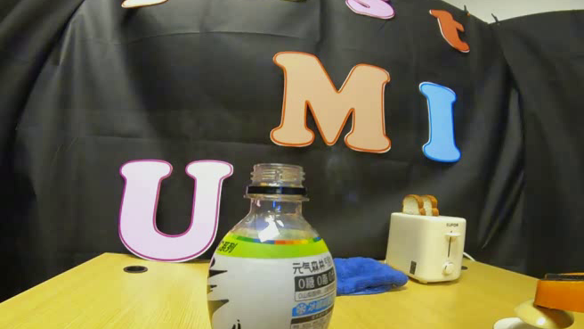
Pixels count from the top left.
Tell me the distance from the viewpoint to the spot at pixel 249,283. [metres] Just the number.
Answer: 0.097
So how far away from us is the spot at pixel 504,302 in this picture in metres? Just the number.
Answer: 0.409
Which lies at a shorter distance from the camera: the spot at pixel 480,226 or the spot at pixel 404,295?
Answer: spot at pixel 404,295
